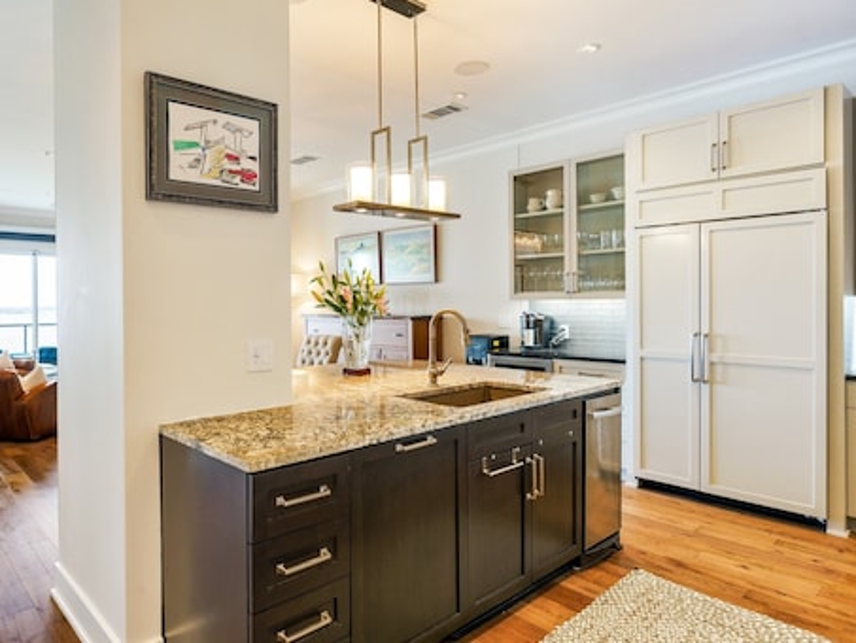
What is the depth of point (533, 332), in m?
4.94
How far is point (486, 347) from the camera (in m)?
5.00
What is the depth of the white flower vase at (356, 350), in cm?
326.2
